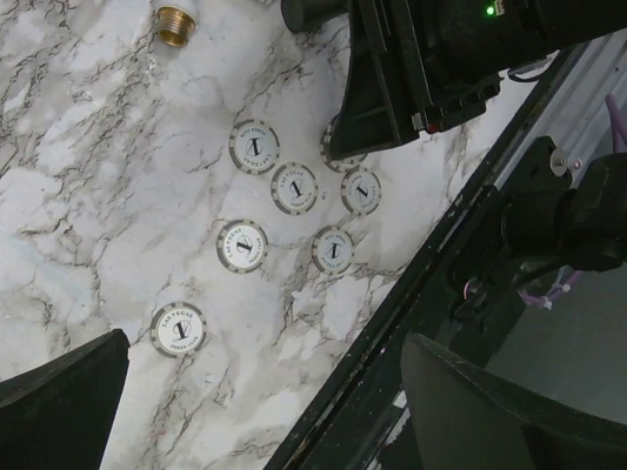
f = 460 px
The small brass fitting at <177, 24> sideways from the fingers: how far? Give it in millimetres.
60 millimetres to the left.
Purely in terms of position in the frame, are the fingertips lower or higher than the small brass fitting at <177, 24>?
Lower.
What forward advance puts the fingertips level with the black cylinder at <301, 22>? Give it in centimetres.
27.4 centimetres.
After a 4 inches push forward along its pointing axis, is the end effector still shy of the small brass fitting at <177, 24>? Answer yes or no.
Yes.
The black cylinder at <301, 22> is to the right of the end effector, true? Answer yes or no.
Yes.
